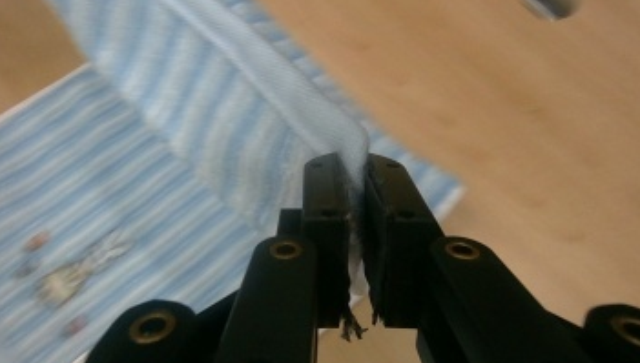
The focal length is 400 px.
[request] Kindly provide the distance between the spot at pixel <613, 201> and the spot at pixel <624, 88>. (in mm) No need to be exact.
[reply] Roughly 104 millimeters in a straight line.
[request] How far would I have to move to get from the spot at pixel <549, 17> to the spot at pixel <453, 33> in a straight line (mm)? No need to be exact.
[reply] They're about 93 millimeters apart.
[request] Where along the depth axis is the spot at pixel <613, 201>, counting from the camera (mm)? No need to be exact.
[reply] About 296 millimeters.
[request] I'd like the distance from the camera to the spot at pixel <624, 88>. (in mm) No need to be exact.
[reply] 330 millimeters from the camera.
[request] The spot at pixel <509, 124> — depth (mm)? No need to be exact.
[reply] The camera is 309 millimeters from the spot at pixel <509, 124>.
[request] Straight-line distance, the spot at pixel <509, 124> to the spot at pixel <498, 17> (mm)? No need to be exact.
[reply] It comes to 104 millimeters.
